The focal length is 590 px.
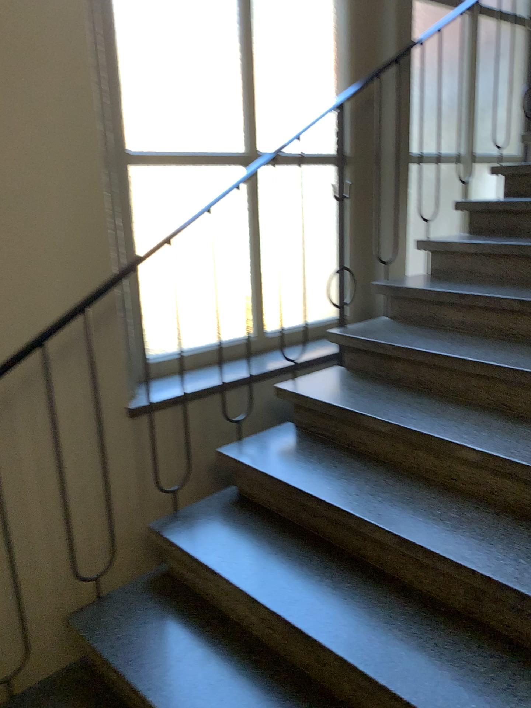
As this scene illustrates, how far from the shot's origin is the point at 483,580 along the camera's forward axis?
1.44 m

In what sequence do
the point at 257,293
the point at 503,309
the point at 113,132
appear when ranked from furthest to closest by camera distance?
the point at 257,293 → the point at 503,309 → the point at 113,132

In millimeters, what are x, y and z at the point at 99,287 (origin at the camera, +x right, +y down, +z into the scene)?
(-553, -197, 1981)

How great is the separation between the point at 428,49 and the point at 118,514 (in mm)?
2580

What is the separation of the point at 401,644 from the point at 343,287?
6.08 feet

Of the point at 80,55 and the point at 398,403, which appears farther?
the point at 398,403

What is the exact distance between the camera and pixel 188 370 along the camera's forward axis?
2.56 metres

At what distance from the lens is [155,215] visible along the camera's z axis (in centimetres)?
240

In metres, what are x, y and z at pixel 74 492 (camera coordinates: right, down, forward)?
(-0.68, 0.52, 2.11)

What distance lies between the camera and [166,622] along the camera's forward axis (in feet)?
5.74

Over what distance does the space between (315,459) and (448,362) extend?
0.58 m

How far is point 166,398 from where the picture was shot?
2164 millimetres

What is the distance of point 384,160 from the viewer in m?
2.96

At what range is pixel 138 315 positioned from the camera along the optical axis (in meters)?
2.21

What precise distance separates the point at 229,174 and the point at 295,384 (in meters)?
0.99

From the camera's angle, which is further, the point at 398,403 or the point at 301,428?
the point at 301,428

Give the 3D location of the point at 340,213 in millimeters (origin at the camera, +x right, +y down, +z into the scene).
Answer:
(387, -680, 3008)

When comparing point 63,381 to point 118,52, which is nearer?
point 63,381

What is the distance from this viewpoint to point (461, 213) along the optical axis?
291 cm

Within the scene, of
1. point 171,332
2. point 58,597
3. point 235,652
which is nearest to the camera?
point 235,652

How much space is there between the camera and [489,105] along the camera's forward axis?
3059 mm

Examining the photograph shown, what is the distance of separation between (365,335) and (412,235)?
2.56ft

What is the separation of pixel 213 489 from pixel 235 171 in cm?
138
